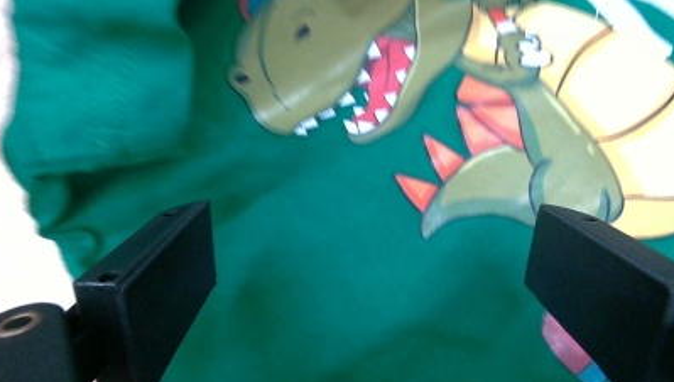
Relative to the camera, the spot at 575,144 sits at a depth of 118 mm.
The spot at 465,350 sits 99 mm from the camera.
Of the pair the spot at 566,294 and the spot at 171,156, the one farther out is the spot at 171,156.
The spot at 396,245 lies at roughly 110 mm from the camera.
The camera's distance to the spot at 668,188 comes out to 110 mm.
